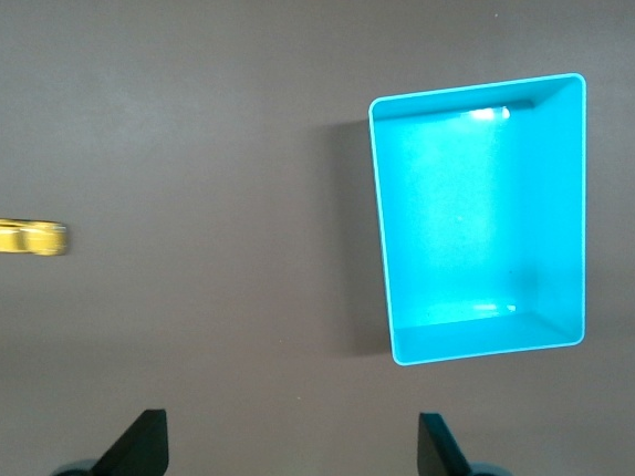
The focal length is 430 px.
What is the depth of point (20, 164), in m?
0.589
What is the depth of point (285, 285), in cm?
62.6
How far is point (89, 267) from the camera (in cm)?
61.9
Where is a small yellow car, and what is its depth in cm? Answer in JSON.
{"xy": [21, 237], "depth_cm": 60.5}
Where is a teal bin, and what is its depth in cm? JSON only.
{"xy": [478, 220], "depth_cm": 60.6}
